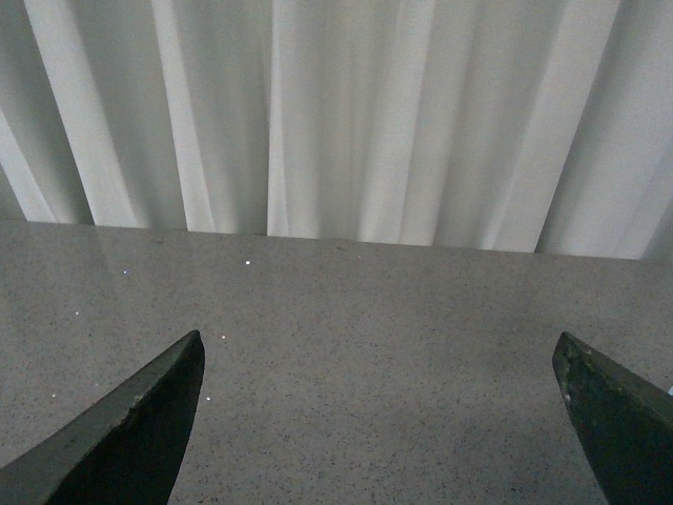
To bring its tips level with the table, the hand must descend 26.8 cm.
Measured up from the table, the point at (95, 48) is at 27.8 cm.
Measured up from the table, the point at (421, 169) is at 13.2 cm.
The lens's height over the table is 33.9 cm.
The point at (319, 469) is 0.0 cm above the table.
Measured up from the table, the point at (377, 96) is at 23.1 cm.
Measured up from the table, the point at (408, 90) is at 24.3 cm.
